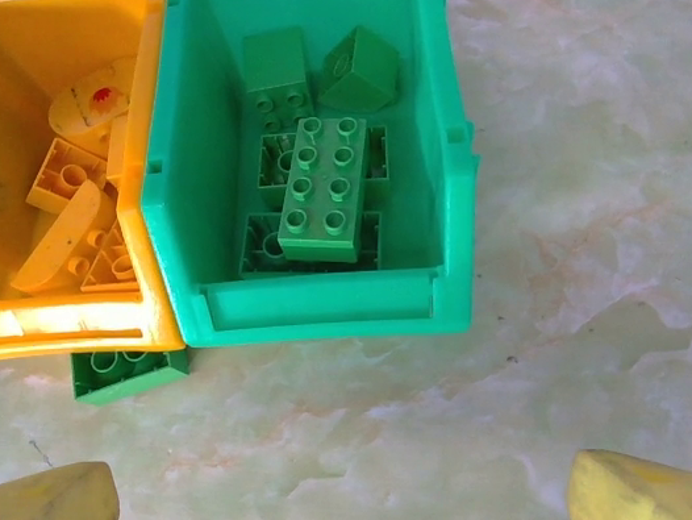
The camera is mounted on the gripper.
the green open-top plastic bin at pixel (328, 310) depth value:
20 centimeters.
orange open-top plastic bin (x, y):
(38, 320)
